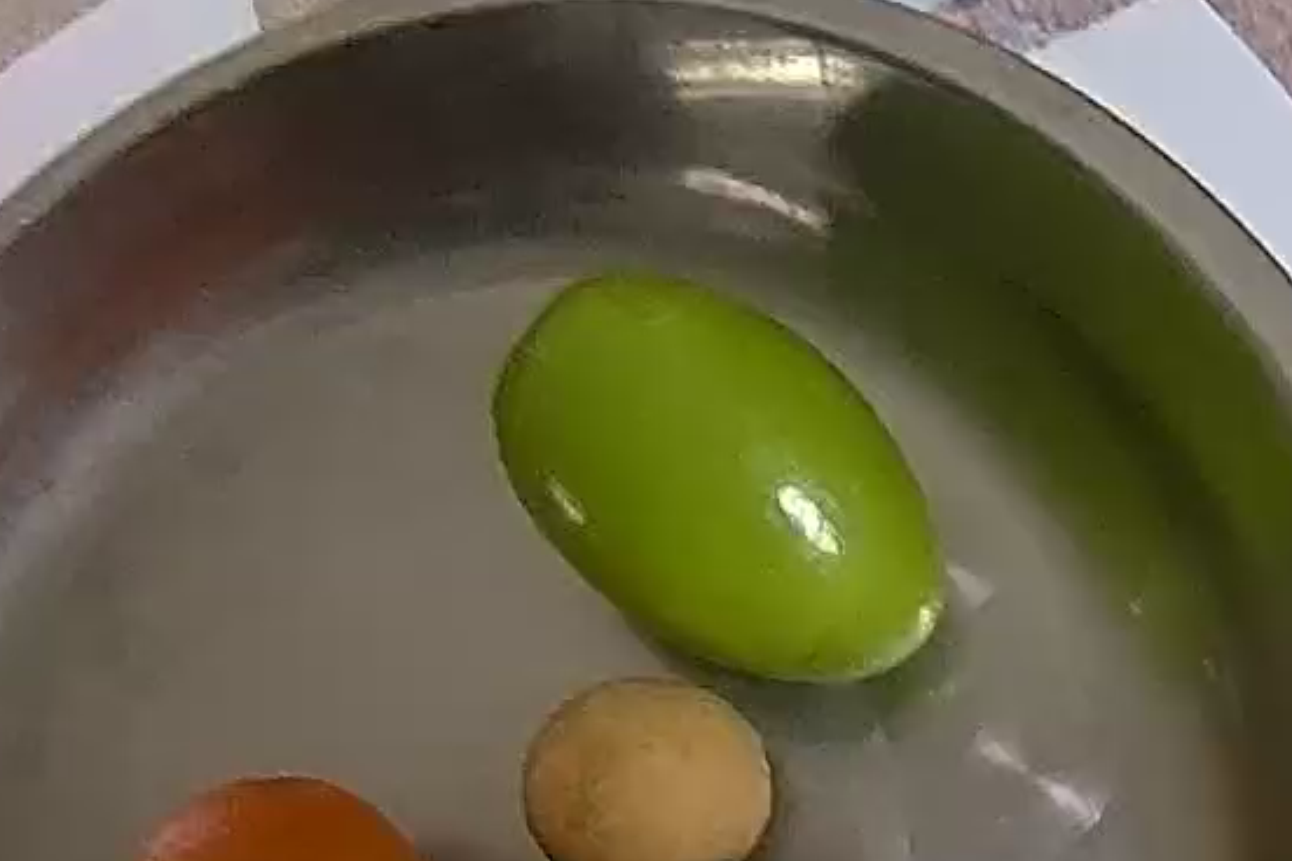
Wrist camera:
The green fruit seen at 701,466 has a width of 0.034 m.
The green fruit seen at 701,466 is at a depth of 0.146 m.
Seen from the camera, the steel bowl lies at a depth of 0.191 m.
